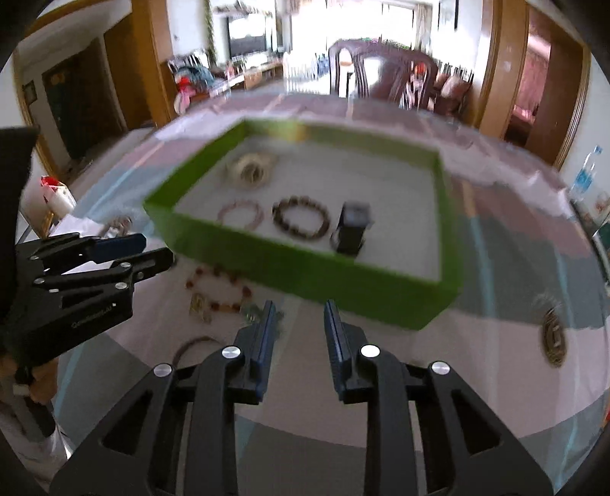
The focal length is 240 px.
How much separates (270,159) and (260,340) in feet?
0.957

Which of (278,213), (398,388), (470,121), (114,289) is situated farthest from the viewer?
(470,121)

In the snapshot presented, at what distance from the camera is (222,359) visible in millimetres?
71

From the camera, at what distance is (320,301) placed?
19.5 centimetres

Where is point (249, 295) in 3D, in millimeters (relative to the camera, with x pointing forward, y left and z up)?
(207, 47, -43)

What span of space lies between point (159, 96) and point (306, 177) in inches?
129.32

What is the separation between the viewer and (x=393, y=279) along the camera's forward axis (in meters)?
0.136

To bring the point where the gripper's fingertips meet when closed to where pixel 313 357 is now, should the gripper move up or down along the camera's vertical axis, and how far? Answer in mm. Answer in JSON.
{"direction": "down", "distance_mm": 50}

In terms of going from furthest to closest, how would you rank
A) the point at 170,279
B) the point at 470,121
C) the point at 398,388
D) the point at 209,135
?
the point at 470,121
the point at 209,135
the point at 170,279
the point at 398,388

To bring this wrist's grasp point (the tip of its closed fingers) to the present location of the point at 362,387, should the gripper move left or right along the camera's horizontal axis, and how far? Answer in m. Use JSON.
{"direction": "right", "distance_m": 0.018}

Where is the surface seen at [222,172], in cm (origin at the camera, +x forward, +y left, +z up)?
(29.6, 10.7, 10.3)

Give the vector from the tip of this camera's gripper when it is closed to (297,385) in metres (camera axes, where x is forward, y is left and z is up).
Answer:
(0.030, 0.004, -0.069)

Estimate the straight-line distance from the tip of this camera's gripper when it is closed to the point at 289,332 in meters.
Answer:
0.067

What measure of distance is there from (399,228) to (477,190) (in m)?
0.201

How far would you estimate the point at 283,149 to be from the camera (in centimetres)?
32.0

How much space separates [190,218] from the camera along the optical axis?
0.167m

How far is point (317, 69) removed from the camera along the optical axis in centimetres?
359.7

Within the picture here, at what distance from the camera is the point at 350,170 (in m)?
0.310

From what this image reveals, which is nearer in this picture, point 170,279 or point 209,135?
point 170,279

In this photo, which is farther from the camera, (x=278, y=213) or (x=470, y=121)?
(x=470, y=121)

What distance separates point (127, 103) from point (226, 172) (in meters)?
4.013

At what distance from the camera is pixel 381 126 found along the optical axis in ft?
1.463

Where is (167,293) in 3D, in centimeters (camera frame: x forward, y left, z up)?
(20.8, 13.6, -4.6)

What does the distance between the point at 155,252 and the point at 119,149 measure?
3.649 m

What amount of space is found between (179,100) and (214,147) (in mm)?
3025

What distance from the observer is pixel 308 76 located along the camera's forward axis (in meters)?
3.733
